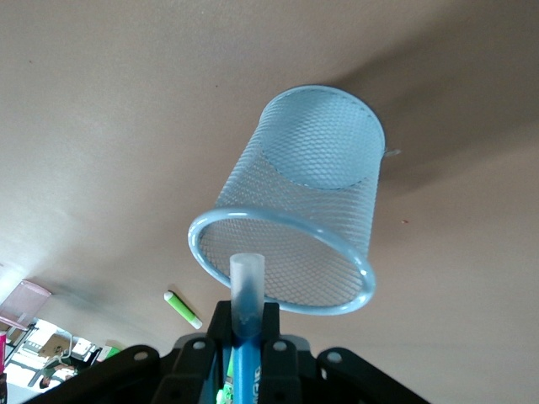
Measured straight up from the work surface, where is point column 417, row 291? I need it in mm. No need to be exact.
0 millimeters
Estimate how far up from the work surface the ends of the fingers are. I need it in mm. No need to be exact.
114 millimeters
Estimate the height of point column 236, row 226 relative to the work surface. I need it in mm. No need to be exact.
66 millimeters
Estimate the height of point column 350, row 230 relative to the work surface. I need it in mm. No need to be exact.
85 millimeters
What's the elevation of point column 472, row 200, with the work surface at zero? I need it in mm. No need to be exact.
0 millimeters
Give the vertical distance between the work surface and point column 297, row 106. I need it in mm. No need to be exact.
17 millimeters
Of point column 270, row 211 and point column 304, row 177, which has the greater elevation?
point column 270, row 211
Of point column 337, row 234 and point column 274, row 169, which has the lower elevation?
point column 274, row 169
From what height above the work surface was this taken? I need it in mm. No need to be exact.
165 millimeters
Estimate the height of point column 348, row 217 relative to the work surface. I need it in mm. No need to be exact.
80 millimeters
